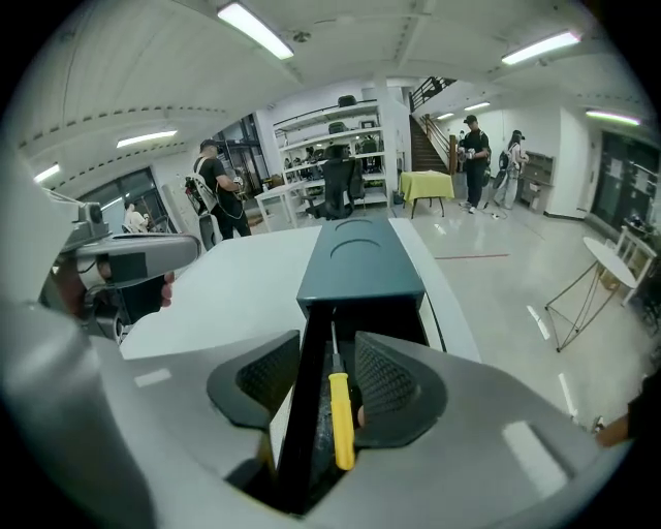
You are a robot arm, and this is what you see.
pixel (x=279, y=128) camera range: 2342 millimeters
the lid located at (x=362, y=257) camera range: 224 millimeters
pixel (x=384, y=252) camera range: 223 millimeters
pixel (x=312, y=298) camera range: 177 millimeters
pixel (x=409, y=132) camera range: 3576 millimeters
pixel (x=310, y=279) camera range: 205 millimeters
